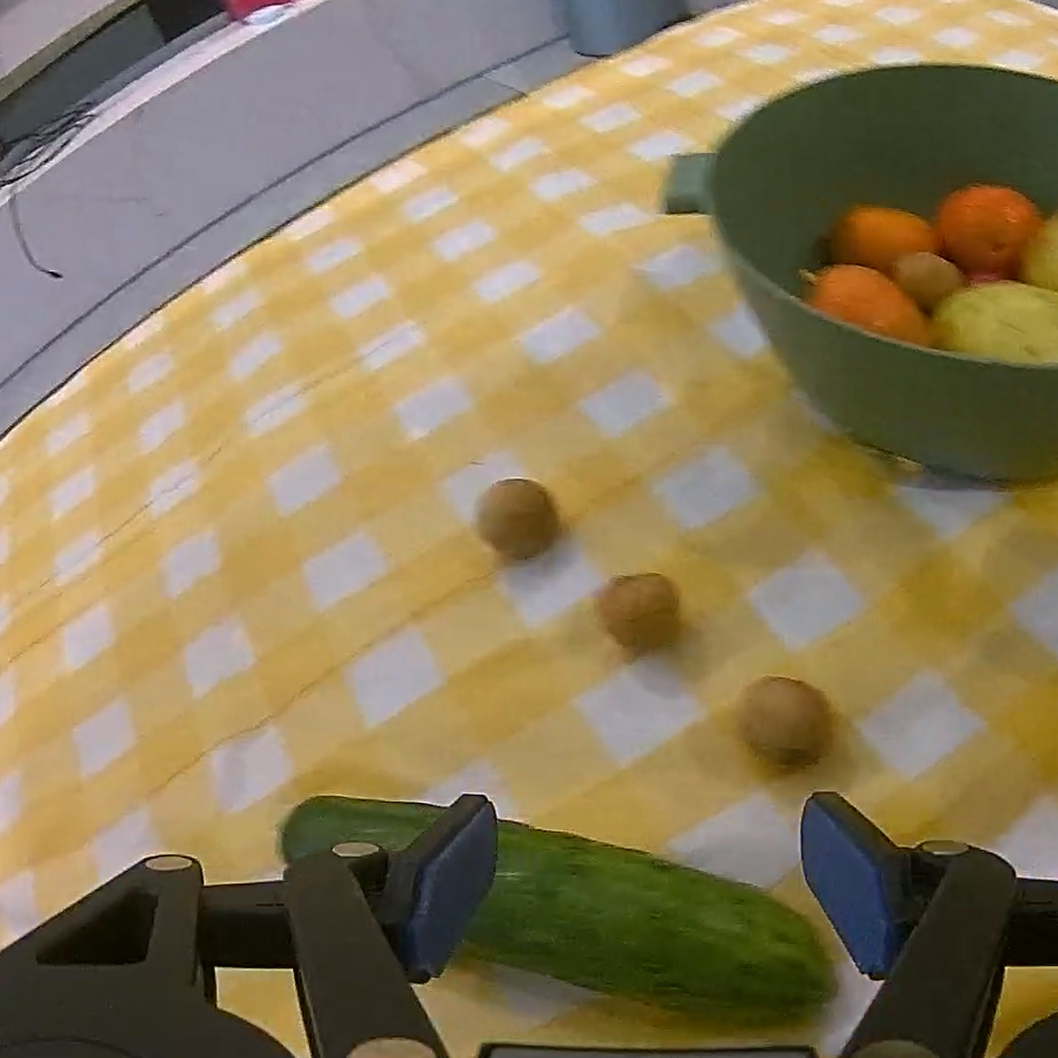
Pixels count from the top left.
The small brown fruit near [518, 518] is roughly 2.8 centimetres across.
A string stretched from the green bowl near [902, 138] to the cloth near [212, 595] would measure 34.4 centimetres.
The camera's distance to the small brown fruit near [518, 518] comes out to 28.5 centimetres.
